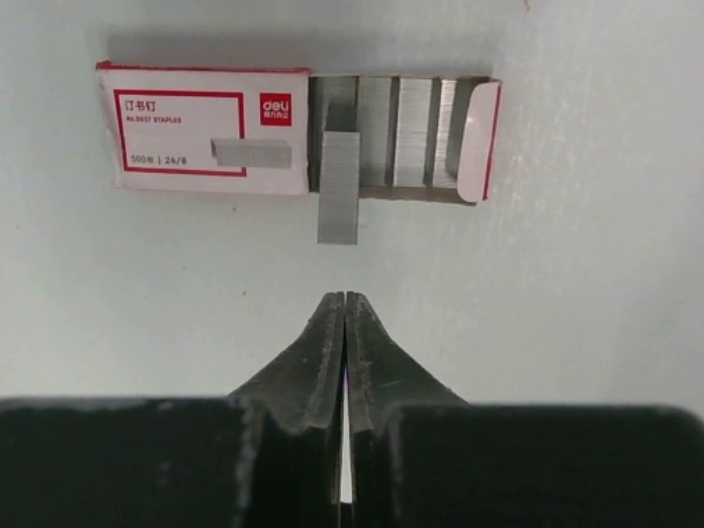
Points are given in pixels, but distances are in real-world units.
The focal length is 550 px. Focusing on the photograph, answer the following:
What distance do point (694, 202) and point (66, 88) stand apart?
0.691 feet

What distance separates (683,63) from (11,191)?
227 millimetres

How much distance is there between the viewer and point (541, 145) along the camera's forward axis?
17.2 cm

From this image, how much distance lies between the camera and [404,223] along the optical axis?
0.613ft

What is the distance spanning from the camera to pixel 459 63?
164 millimetres

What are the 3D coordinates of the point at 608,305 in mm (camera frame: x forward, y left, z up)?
(194, -91, -15)

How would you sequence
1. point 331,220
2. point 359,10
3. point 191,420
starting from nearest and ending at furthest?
1. point 191,420
2. point 359,10
3. point 331,220

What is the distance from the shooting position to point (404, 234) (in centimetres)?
18.9

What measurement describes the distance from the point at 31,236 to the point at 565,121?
0.19 metres

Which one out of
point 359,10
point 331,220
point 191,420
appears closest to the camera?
point 191,420

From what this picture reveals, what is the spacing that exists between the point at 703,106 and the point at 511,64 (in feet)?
0.20

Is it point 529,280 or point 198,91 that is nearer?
point 198,91

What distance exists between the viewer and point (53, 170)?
18.9cm

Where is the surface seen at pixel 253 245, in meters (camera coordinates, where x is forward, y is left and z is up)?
(0.195, 0.035, 0.007)

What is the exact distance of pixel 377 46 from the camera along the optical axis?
0.16m

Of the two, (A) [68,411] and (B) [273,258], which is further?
(B) [273,258]

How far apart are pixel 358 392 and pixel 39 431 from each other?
54 mm

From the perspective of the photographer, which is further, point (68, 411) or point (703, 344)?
point (703, 344)

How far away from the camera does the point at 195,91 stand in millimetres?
165

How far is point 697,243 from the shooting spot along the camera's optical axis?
18.1 cm

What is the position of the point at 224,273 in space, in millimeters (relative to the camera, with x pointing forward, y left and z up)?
(201, 47, -3)

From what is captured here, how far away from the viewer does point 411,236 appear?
18.9cm

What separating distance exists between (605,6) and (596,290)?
0.304 ft
